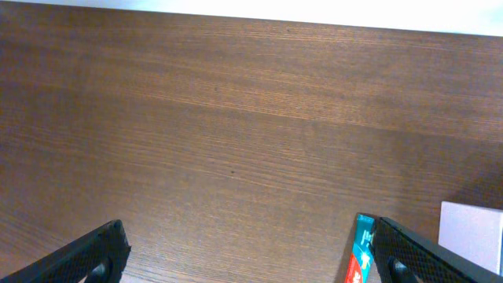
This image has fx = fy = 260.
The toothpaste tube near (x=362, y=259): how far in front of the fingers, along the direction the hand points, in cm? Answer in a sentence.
The remaining forward travel before the fingers are even with the toothpaste tube near (x=362, y=259) is 15.4 cm.
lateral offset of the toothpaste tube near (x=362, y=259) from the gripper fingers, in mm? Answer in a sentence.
The lateral move that lines the hand up with the toothpaste tube near (x=362, y=259) is 141 mm to the right.
